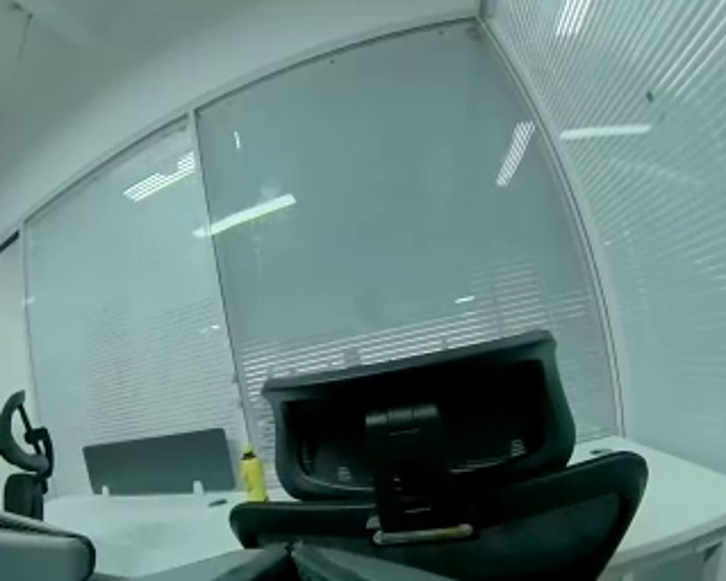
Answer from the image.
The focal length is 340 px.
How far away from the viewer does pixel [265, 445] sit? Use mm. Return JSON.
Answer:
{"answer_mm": 1089}
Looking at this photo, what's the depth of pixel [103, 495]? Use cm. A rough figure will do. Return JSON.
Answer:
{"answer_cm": 109}
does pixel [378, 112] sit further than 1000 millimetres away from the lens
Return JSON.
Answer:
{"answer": true}
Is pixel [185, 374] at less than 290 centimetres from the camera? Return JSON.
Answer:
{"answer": true}
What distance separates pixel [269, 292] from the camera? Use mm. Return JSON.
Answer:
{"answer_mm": 1210}
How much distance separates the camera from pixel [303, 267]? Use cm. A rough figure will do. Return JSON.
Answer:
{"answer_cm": 122}
